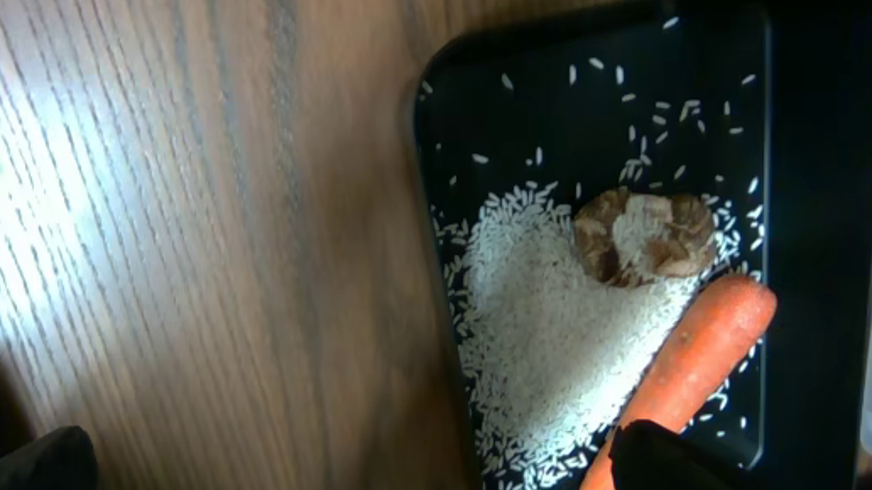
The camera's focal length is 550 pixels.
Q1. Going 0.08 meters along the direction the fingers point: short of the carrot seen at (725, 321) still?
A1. Yep

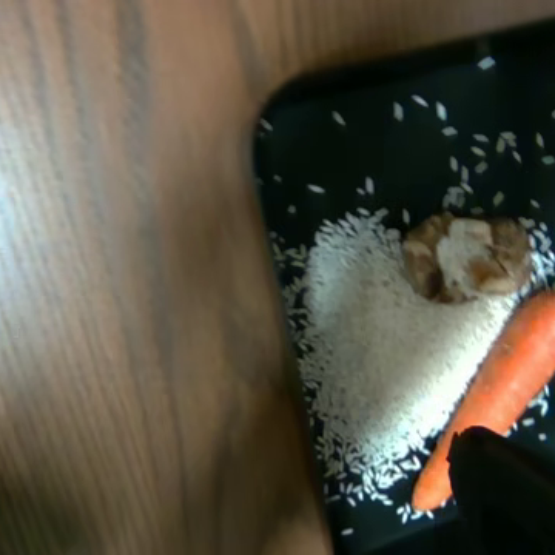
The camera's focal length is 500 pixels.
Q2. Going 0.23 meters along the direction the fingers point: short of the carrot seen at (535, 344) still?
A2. Nope

